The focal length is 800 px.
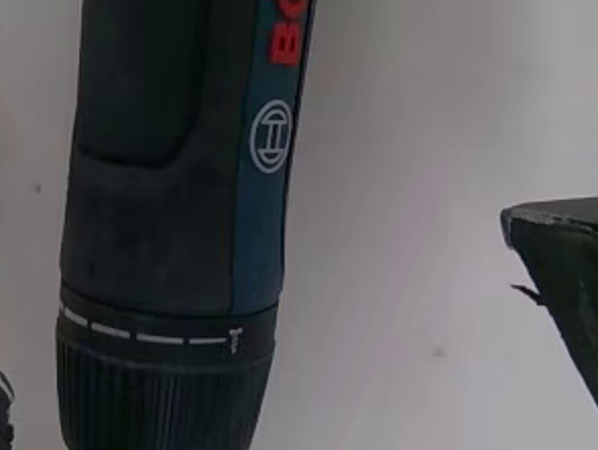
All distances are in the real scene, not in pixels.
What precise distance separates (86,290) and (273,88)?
3.9cm

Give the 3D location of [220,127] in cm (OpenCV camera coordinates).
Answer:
(-1.1, -1.3, 10.9)

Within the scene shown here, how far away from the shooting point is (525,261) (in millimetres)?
106

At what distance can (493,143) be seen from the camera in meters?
0.14

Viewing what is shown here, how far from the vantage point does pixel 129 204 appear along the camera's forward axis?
11.1 cm

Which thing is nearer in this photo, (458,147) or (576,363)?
(576,363)

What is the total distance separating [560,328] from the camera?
0.10 m

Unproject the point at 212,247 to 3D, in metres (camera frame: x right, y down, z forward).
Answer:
(-0.012, 0.003, 0.113)

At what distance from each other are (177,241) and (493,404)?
0.06m

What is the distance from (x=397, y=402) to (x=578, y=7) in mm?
69

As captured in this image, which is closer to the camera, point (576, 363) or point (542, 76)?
point (576, 363)

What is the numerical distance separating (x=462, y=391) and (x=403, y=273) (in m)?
0.02

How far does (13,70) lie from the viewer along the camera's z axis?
14.1cm

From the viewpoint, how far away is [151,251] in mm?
112

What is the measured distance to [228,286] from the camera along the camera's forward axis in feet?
0.38

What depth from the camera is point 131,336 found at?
4.44 inches

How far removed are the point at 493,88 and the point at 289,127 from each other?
0.128 feet

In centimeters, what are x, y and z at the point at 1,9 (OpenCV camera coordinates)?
(-5.3, -3.8, 13.9)

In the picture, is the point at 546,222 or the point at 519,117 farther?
the point at 519,117

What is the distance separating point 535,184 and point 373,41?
0.04 metres

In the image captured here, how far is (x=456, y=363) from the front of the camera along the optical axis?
0.14m
